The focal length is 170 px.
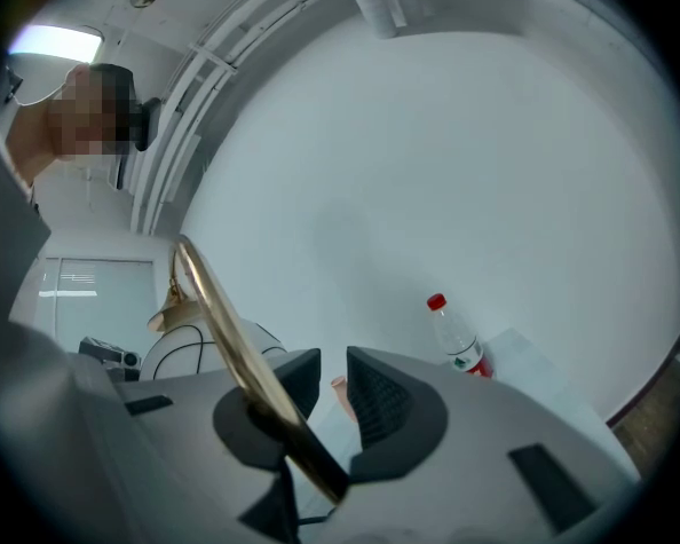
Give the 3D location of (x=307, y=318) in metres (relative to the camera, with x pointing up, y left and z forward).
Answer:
(-0.175, 0.120, 0.626)

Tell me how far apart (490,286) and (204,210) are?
66.71 inches

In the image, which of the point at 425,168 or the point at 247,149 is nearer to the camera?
the point at 425,168

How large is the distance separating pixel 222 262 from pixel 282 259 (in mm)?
521

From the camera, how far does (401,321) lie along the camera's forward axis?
1.551ft

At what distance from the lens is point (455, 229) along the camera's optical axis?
1.317 feet

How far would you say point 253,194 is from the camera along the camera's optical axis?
2.556 ft

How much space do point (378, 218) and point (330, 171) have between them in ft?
0.879

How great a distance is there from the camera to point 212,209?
1.011 meters

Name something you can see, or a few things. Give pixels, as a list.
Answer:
- brass stem [223, 329]

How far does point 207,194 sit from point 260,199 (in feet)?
2.525

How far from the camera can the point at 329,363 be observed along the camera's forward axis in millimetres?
586

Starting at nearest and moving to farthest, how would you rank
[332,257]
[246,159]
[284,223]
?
1. [332,257]
2. [284,223]
3. [246,159]

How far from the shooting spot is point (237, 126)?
92.8cm

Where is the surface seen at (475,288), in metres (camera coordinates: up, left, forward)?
(-0.044, -0.343, 0.377)

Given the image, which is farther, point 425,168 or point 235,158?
point 235,158

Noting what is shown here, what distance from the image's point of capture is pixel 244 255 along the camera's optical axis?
80.5 cm

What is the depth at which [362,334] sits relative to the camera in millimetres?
530
